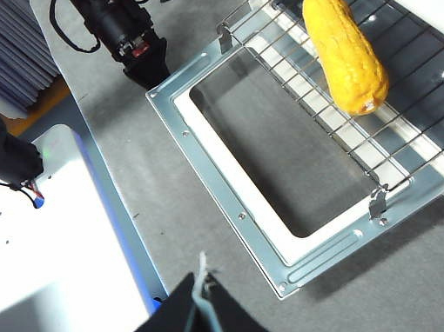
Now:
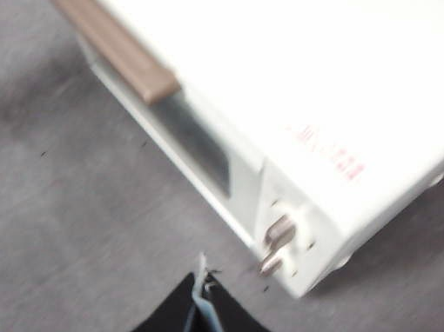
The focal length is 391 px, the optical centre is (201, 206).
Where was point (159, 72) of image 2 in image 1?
out of view
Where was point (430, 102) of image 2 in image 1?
out of view
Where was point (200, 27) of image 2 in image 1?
out of view
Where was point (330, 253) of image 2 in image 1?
out of view
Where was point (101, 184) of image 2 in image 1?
[264, 134]
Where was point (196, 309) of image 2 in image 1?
on the gripper
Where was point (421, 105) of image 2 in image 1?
out of view
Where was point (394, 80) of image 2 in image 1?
out of view
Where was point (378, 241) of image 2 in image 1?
out of view
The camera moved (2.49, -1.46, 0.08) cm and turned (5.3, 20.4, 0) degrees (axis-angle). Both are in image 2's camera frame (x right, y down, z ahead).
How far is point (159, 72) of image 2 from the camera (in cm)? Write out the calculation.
Match in image 1: out of view, so can't triangulate
Estimated depth ≈ 25.5 cm
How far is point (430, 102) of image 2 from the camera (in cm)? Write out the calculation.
Match in image 1: out of view, so can't triangulate
Estimated depth ≈ 21.7 cm
